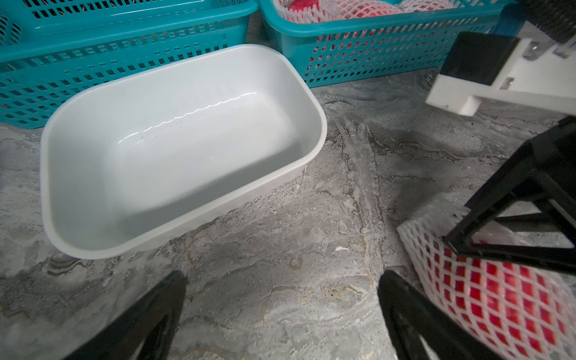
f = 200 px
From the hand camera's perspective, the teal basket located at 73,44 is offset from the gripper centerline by 3.9 in up.
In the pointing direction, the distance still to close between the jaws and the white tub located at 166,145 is 6.7 in.
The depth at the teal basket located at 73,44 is 6.6 in.
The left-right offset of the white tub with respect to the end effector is 5.6 in left.
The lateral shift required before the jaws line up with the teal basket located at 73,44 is 7.0 in left.
